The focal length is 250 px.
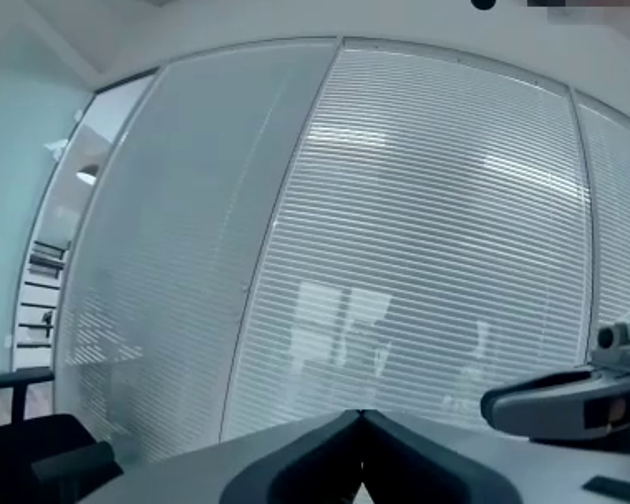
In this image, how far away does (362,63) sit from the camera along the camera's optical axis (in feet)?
3.19

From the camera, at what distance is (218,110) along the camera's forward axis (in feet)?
3.53

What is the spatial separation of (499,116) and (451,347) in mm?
875

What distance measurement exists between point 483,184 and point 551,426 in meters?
0.80

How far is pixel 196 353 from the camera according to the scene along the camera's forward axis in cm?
76.7

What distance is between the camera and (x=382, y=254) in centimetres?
71.0

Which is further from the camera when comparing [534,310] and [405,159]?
[405,159]

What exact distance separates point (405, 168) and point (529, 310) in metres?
0.59

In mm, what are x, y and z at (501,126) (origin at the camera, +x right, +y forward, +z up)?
(664, 746, 495)

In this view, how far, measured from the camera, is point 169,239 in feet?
3.04

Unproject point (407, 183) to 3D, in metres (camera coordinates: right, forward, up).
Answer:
(0.286, 0.759, 0.226)

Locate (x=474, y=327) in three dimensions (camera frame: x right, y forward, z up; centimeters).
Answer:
(44.2, 58.3, -20.2)

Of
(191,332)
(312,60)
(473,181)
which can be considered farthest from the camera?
(312,60)

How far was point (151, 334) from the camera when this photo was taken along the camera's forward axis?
2.740ft

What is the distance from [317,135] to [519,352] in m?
0.98

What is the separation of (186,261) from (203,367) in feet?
1.23

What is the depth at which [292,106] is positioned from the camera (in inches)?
38.24

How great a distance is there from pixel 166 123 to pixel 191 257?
783 millimetres

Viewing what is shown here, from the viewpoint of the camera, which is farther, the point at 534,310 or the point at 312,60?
the point at 312,60

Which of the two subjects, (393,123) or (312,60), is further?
(312,60)

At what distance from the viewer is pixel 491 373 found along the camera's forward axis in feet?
1.74

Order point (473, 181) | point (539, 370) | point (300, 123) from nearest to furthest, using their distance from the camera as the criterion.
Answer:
point (539, 370)
point (473, 181)
point (300, 123)

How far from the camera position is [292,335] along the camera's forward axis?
70.5 cm
